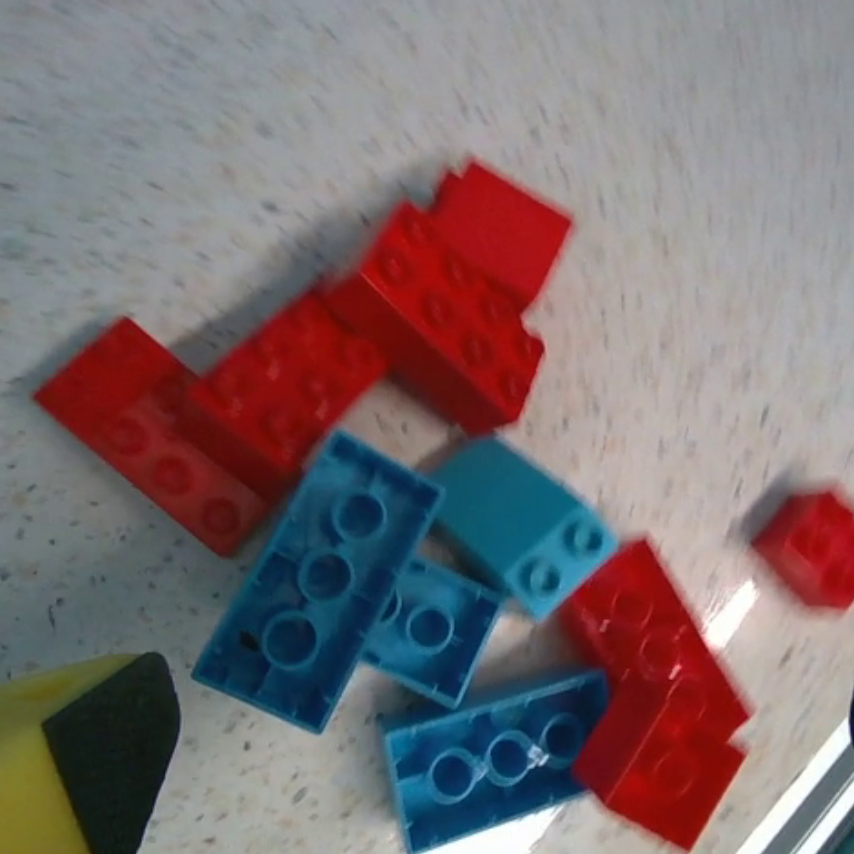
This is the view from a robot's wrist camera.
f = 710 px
To get the blue brick seen at (284,649) to the studs-up brick seen at (115,398), which way does it have to go in the frame: down or up?
=> Up.
right or left: the studs-up brick seen at (115,398) position relative to gripper in the photo?
=> Left.
Going by the photo, to move the blue brick seen at (284,649) to where the studs-up brick seen at (115,398) is, would you go right or left?
=> Left.
